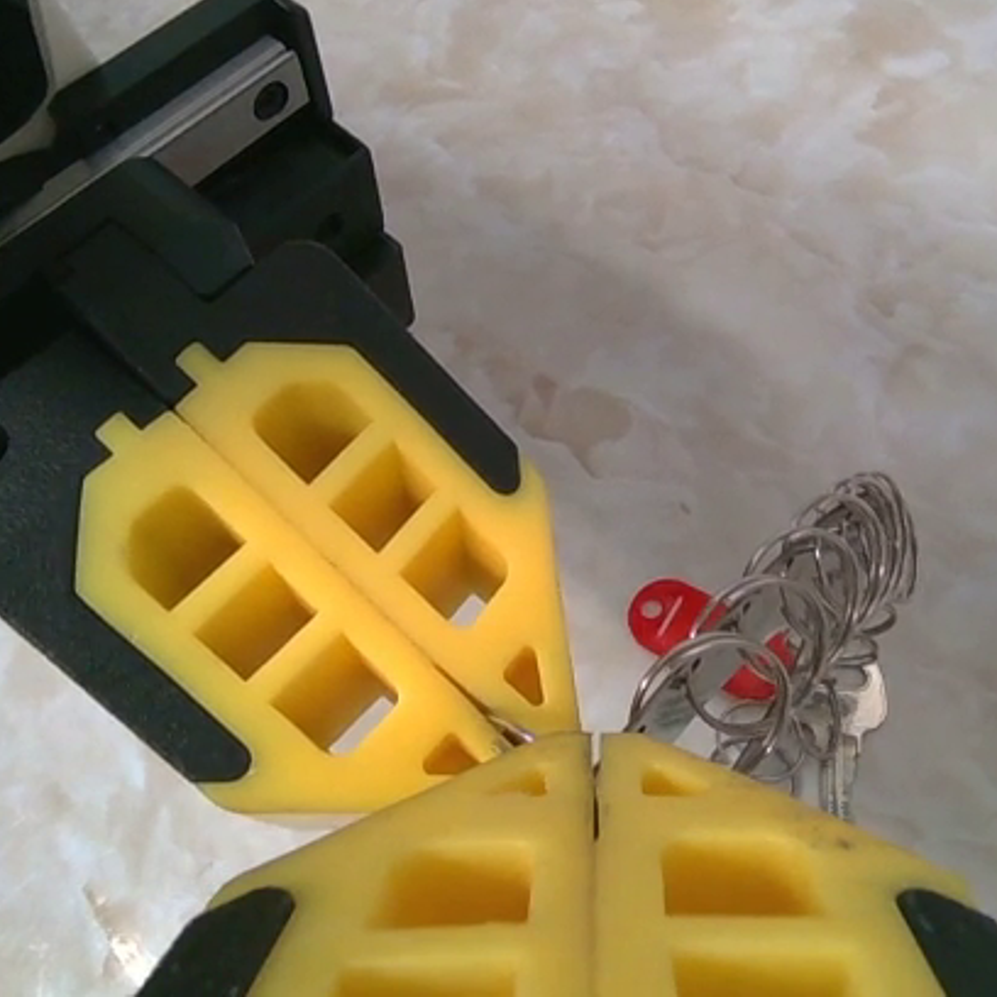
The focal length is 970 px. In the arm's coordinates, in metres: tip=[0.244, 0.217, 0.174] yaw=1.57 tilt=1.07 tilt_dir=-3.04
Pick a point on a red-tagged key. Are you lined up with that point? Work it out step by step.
Red-tagged key: at (668, 607)
Where the gripper would land if lowered straight down: (717, 963)
Error right in the picture ≈ -0.007 m
Error up in the picture ≈ 0.089 m
Picture right, in the arm's axes = (cos(yaw), sin(yaw)) = (cos(1.57), sin(1.57)) = (0.001, 1.000)
Picture up, in the arm's axes = (-sin(yaw), cos(yaw)) = (-1.000, 0.001)
Move = error right × picture right + error up × picture up = -0.007 × (0.001, 1.000) + 0.089 × (-1.000, 0.001) = (-0.089, -0.007) m
Target = tip + move = (0.244, 0.217) + (-0.089, -0.007) = (0.155, 0.210) m
Distance to move = √((-0.089)² + (-0.007)²) = 0.089 m
Lined up (within 0.02 m)? 0.089 ≥ 0.02, so no
